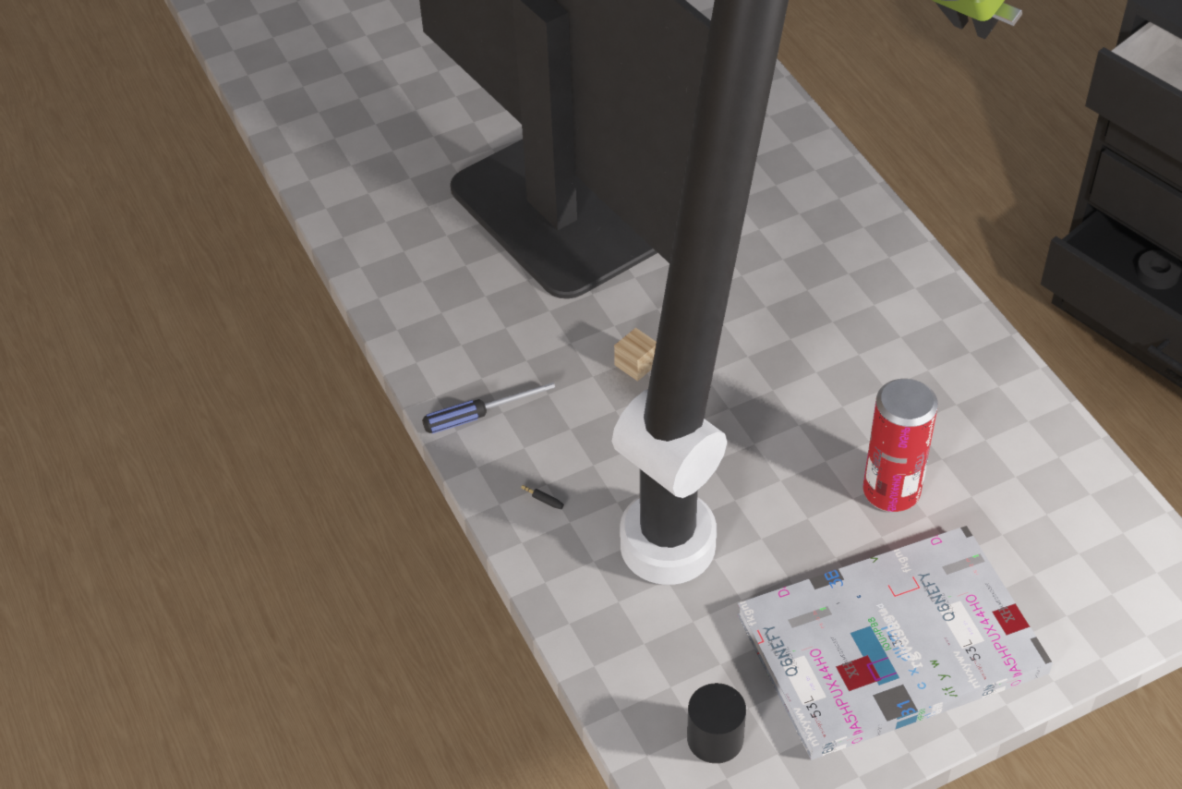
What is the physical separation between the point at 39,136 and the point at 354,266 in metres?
1.609

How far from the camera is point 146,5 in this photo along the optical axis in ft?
11.460

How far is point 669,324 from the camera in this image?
1.417m

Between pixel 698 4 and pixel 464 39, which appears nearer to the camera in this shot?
pixel 464 39

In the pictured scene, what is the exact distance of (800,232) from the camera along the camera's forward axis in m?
1.891

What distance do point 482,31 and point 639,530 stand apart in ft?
1.885

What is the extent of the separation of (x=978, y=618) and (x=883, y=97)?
186.4 centimetres

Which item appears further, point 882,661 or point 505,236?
point 505,236

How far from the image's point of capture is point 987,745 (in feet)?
4.959

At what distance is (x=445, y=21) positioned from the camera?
1936 mm

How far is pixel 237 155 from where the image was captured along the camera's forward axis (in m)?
3.220

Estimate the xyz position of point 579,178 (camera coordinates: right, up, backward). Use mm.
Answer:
(-12, 218, -1847)

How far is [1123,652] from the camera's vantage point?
1564mm

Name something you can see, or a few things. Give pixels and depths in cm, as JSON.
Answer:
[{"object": "block", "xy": [634, 354], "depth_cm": 175.1}, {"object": "can", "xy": [899, 444], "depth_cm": 158.2}]

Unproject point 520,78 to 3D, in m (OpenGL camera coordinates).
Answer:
(-0.069, 0.308, -1.783)

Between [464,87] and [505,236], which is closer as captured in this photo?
[505,236]

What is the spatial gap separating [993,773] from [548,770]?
59.1cm

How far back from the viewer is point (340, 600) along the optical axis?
262.4 centimetres
